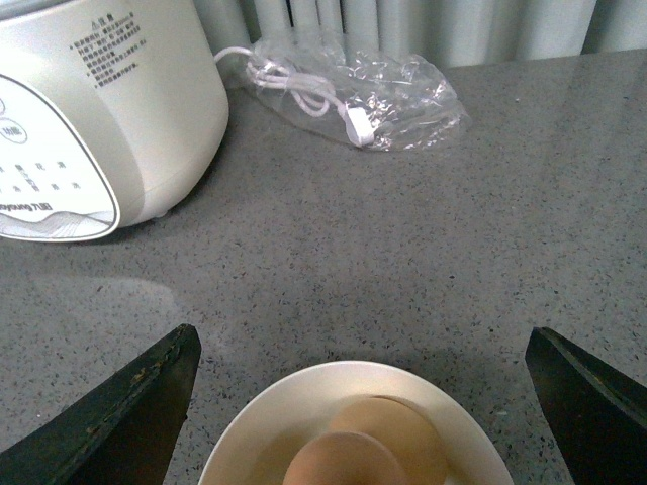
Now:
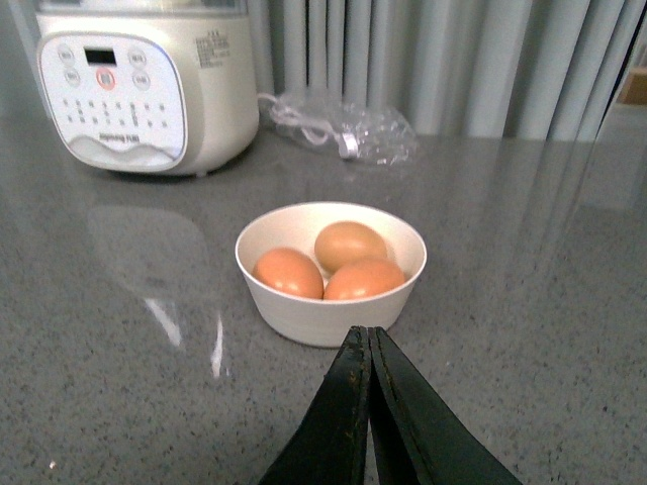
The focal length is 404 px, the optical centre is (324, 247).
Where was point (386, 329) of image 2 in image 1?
out of view
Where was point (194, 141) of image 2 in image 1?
[129, 196]
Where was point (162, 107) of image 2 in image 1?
[61, 164]
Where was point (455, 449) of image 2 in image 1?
on the gripper
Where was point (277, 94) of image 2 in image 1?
[251, 43]
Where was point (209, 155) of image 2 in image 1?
[160, 197]
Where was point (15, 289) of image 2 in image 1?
out of view
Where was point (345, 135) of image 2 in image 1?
[352, 111]
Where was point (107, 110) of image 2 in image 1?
out of view
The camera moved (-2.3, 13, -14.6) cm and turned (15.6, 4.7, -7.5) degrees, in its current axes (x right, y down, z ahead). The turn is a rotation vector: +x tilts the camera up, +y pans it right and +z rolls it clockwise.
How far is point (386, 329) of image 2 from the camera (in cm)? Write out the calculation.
In image 1: out of view, so can't triangulate
Estimated depth: about 24.6 cm
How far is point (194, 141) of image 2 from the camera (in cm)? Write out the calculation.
In image 1: (129, 196)
Lens distortion: small
Corrected for the turn = (129, 196) rotated by (-15.6, -4.7, 7.5) degrees = (89, 278)
Shift in y = 278 - 141 = 137 px
Pixels from centre = 278 - 247 = 31 px
Depth = (focal length * move down - pixels from centre * move ahead) / shift = (404 * 13 - 31 * (-14.6)) / 137 = (5252 - (-452.6)) / 137 = 5704.6 / 137 = 41.6 cm
